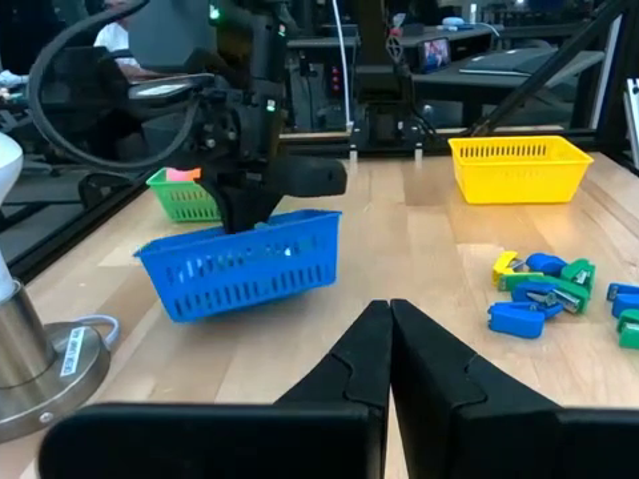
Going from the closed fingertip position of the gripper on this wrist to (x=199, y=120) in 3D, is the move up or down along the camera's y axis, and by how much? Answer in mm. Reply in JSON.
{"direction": "up", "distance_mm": 103}

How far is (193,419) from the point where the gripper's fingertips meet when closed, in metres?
0.08

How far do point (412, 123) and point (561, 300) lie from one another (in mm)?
459

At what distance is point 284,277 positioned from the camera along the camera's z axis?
0.32 metres

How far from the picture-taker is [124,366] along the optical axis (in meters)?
0.32

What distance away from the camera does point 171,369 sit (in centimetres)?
31.2

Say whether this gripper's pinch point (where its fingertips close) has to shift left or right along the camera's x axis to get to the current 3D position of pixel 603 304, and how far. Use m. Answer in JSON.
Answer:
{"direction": "right", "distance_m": 0.212}

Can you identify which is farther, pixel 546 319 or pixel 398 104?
pixel 398 104

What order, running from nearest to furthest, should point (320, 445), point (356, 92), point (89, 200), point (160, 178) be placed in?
point (320, 445) < point (160, 178) < point (89, 200) < point (356, 92)

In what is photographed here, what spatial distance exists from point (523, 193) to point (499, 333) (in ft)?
0.82

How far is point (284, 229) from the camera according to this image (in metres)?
0.31

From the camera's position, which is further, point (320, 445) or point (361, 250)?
point (361, 250)

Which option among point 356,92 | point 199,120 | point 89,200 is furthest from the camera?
point 356,92

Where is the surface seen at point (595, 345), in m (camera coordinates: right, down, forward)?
(0.197, 0.076, 0.293)

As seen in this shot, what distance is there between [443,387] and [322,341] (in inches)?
10.61

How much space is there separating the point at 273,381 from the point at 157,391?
0.08 metres

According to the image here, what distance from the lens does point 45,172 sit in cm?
376.8

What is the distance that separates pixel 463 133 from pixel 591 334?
467 millimetres

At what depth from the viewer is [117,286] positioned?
16.54 inches

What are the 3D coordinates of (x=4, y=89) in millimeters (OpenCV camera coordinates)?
(-1692, -806, 2414)

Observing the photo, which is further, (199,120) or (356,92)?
(356,92)

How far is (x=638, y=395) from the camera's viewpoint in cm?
25.0

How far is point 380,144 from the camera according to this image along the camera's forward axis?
2.359 ft

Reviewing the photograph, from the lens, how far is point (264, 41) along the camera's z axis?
0.33 m

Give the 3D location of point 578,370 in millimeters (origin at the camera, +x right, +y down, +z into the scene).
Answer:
(172, 87, 273)

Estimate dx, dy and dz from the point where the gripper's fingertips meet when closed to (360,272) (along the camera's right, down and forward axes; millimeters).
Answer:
(22, 11, 297)

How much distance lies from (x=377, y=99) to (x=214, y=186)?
1.348ft
